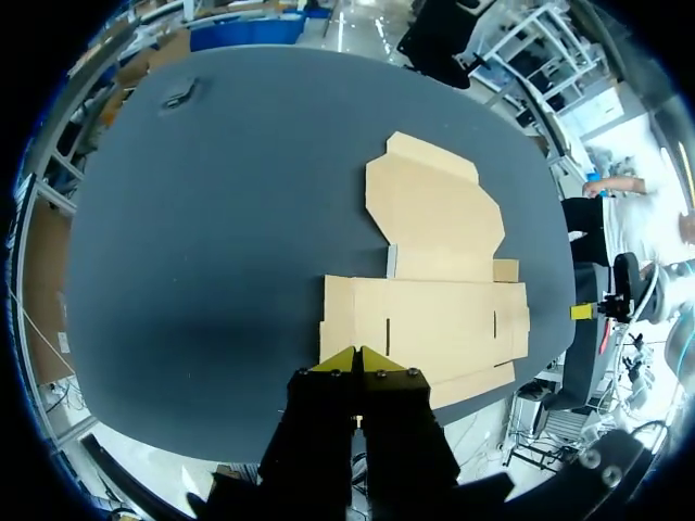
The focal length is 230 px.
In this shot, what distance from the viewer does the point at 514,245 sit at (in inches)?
14.35

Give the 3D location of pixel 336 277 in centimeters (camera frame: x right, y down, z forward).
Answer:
(-2.2, 1.0, 23.4)

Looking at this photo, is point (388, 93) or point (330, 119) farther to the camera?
point (388, 93)

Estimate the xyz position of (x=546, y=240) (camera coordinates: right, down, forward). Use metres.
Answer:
(0.475, -0.069, 0.425)

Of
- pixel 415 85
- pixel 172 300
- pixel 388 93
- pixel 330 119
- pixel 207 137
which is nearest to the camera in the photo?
pixel 172 300

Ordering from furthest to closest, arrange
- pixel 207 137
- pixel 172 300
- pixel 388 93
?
pixel 388 93 → pixel 207 137 → pixel 172 300

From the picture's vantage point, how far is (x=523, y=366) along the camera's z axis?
33.6cm

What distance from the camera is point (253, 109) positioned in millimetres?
249

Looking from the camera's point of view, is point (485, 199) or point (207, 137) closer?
point (207, 137)

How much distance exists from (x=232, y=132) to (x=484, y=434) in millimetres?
2032

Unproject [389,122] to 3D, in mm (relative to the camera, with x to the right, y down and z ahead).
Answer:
(52, -238, 316)

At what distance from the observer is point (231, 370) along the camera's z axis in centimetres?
19.9

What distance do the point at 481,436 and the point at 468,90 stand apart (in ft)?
10.75

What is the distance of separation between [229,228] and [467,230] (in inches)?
12.91

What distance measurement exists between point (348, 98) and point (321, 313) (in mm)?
335

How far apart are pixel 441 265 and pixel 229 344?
10.93 inches

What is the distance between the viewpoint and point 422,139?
13.04 inches

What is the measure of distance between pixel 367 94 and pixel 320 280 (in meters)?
0.33

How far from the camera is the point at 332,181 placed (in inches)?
10.53

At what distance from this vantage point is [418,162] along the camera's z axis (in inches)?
12.39

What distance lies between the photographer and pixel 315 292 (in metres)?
0.24

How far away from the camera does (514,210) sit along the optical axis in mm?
385

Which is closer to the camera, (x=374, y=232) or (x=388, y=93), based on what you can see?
(x=374, y=232)
